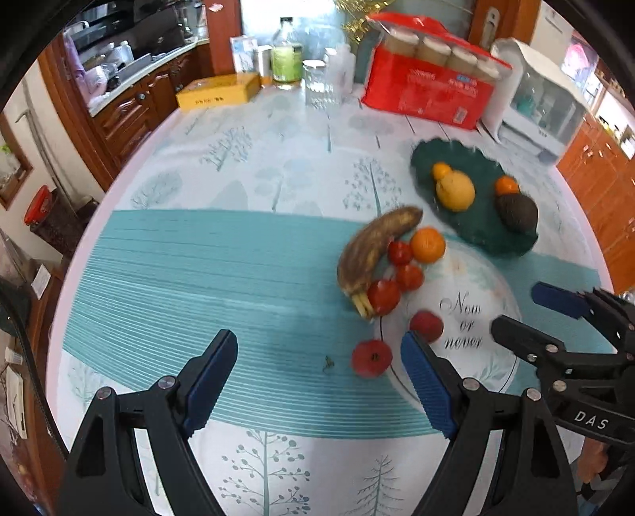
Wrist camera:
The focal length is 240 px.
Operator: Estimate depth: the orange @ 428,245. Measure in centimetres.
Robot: 23.2 centimetres
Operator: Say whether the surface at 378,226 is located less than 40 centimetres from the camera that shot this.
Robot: yes
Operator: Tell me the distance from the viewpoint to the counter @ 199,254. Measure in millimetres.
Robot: 251 millimetres
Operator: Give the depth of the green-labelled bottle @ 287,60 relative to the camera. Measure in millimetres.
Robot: 396 millimetres
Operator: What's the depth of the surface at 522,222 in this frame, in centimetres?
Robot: 24.9 centimetres
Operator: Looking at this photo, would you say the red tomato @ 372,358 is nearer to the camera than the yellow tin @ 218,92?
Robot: yes
